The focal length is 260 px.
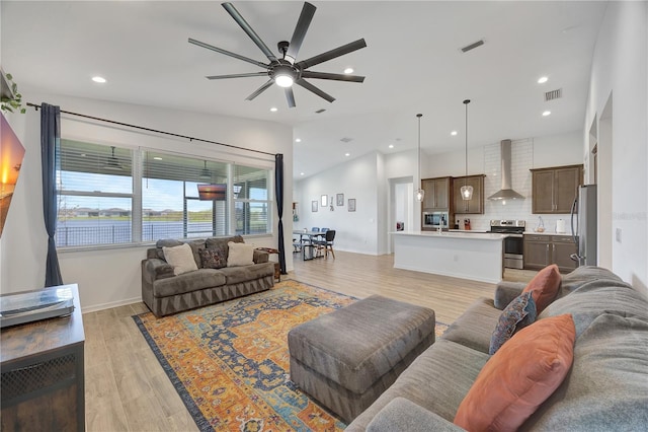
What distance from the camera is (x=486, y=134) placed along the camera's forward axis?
20.9ft

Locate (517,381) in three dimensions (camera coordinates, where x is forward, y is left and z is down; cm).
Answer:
(78, -59, 51)

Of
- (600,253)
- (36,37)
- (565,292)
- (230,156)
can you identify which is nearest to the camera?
(565,292)

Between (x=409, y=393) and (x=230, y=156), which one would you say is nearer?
(x=409, y=393)

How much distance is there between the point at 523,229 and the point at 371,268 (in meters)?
3.93

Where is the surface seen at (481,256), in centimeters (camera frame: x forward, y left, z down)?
(495, -304, 77)

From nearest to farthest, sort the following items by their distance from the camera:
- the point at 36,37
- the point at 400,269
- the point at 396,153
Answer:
the point at 36,37
the point at 400,269
the point at 396,153

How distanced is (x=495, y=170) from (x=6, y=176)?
330 inches

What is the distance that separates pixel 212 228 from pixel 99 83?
8.53ft

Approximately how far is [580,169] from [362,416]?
7.22 metres

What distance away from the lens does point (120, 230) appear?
3.88m

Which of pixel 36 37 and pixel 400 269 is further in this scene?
pixel 400 269

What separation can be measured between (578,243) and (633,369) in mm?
3522

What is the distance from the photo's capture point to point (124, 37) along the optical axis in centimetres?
250

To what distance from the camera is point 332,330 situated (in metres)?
1.84

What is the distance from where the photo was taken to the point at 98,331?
116 inches

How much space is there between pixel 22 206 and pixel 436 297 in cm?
574

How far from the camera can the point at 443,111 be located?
17.2 ft

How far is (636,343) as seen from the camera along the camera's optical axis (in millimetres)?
805

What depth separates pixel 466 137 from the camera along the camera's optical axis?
21.6 ft

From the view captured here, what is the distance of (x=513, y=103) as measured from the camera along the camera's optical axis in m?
4.80

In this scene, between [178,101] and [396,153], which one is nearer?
[178,101]

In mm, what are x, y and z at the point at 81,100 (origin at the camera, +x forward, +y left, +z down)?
(3506, 3315, -1571)
